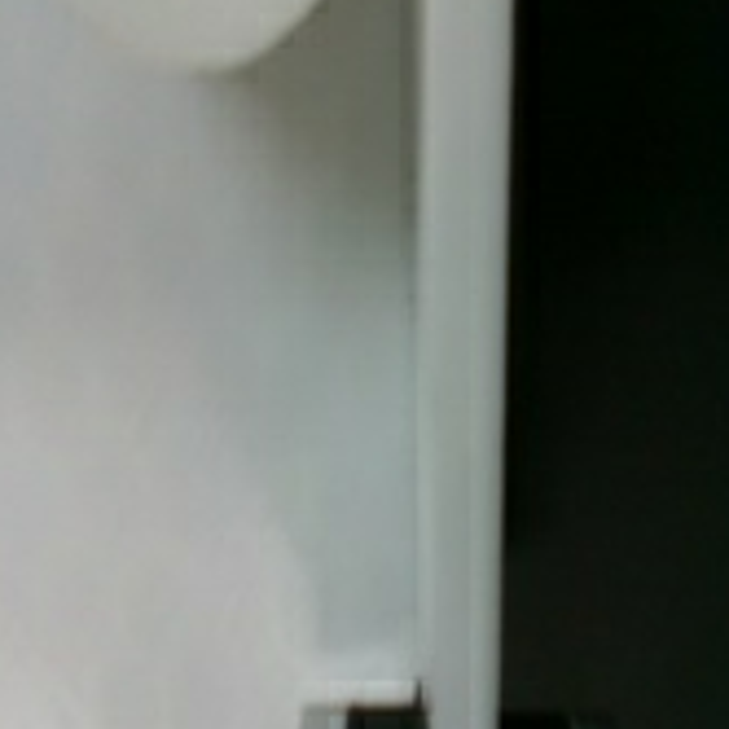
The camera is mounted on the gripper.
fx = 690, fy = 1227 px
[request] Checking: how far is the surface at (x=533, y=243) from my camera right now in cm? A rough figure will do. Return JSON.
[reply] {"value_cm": 9}
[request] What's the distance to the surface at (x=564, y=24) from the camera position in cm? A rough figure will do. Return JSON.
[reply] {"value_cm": 9}
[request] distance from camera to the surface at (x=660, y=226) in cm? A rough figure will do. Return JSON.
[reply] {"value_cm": 9}
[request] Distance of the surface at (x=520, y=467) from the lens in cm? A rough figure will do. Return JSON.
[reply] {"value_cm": 10}
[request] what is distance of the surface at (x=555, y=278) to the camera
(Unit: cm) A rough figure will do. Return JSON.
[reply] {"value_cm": 9}
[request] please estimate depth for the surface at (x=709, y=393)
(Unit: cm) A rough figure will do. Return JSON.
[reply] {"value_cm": 10}
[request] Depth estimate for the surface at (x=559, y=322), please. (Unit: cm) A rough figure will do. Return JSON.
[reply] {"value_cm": 9}
